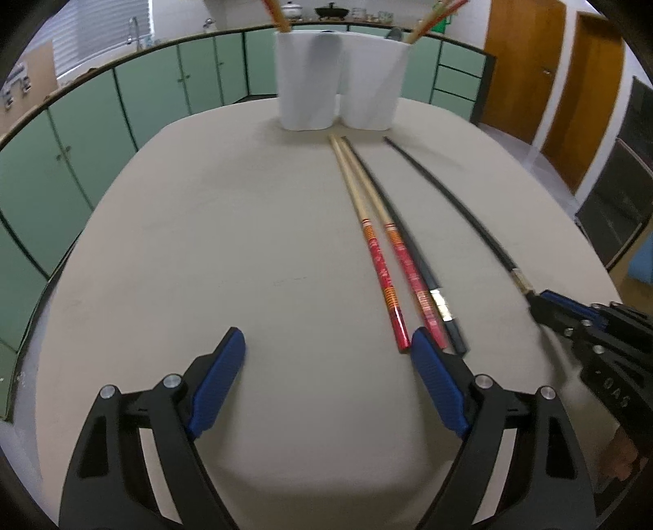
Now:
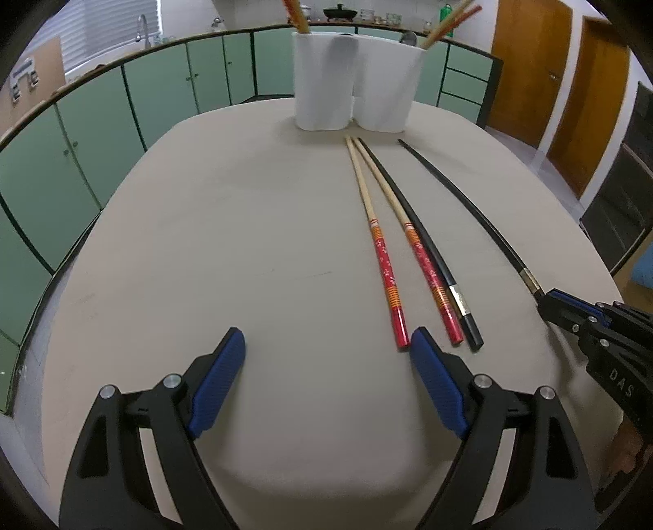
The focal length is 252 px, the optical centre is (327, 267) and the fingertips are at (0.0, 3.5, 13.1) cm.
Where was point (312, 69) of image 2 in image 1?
[295, 68]
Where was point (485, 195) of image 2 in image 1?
[475, 193]
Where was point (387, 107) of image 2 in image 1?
[373, 104]
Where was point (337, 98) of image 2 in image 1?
[321, 96]
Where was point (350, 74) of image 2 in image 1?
[334, 72]
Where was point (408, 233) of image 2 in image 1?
[390, 235]
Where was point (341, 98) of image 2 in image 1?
[325, 97]
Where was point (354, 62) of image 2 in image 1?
[338, 60]
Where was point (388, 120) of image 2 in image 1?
[374, 117]
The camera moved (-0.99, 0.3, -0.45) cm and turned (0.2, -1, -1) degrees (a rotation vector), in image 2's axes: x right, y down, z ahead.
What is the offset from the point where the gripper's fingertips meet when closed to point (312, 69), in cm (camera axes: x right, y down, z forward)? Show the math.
Match in image 1: (295, 68)
Lens distortion: too large to triangulate
Depth ≈ 20.0 cm
Right of the camera ≈ -1.5 cm
Down from the camera ≈ -20.5 cm
Offset = (right, down, depth) − fingertips = (-1.5, -20.5, 20.0) − (0.0, 3.5, 13.1) = (-1.5, -24.0, 6.9) cm
Between the fingers? no
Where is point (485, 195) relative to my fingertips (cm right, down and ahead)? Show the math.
Match in image 1: (475, 193)
Lens distortion: too large to triangulate
Depth ≈ 20.6 cm
Right of the camera ≈ 15.7 cm
Down from the camera ≈ -7.1 cm
Offset = (right, down, depth) − fingertips = (15.7, -7.1, 20.6) − (0.0, 3.5, 13.1) = (15.7, -10.6, 7.5) cm
Between the fingers? no
